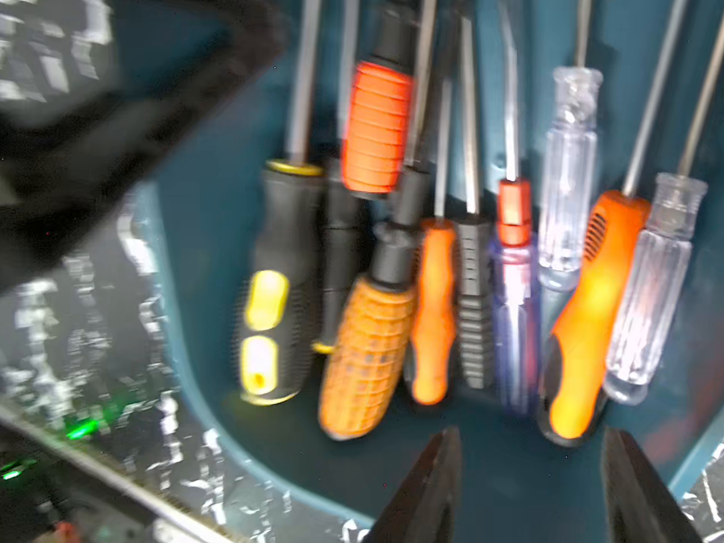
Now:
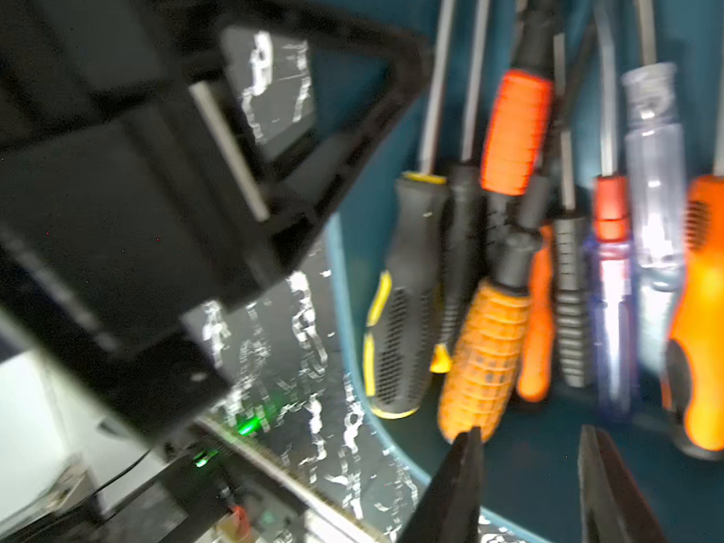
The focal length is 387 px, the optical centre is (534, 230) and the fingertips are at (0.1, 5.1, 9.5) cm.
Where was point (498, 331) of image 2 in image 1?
[374, 327]
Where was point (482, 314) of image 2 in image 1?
[359, 310]
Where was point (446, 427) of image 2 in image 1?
[328, 424]
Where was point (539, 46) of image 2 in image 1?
[396, 39]
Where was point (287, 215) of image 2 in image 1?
[46, 198]
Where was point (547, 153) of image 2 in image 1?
[426, 151]
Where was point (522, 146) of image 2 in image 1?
[381, 141]
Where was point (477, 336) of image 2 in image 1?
[354, 333]
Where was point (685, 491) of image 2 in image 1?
[543, 475]
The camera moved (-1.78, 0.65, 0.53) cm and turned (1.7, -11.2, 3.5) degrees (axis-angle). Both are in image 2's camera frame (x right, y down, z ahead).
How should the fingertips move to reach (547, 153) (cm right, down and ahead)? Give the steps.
Match in image 1: (426, 151)
Lens distortion: small
Without the rotation = (426, 151) rotated by (-1.7, 11.2, -3.5) degrees = (501, 170)
Parallax in x = 501 − 547 = -46 px
Pixels from centre = 501 − 534 = -33 px
Depth = (focal length × move right − pixels from centre × move ahead) ÷ parallax = (387 × (-1.78) − (-33) × 0.53) ÷ (-46) = (-688.86 − (-17.49)) ÷ (-46) = -671.37 ÷ (-46) = 14.6 cm
Right of the camera ≈ 0.5 cm
Down from the camera ≈ -2.7 cm
Offset = (right, down, depth) − fingertips = (0.5, -2.7, 14.6) − (0.1, 5.1, 9.5) = (0.4, -7.8, 5.1) cm
Would the fingertips close on that exact spot? no
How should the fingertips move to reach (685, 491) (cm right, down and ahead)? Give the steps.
Match in image 1: (543, 475)
Lens distortion: small
Without the rotation = (543, 475) rotated by (-1.7, 11.2, -3.5) degrees = (637, 495)
Parallax in x = 637 − 685 = -48 px
Pixels from centre = 637 − 534 = 103 px
Depth = (focal length × move right − pixels from centre × move ahead) ÷ parallax = (387 × (-1.78) − 103 × 0.53) ÷ (-48) = (-688.86 − 54.59) ÷ (-48) = -743.45 ÷ (-48) = 15.5 cm
Right of the camera ≈ 6.1 cm
Down from the camera ≈ 9.8 cm
Offset = (right, down, depth) − fingertips = (6.1, 9.8, 15.5) − (0.1, 5.1, 9.5) = (6.0, 4.7, 6.0) cm
Would the fingertips close on that exact spot? no
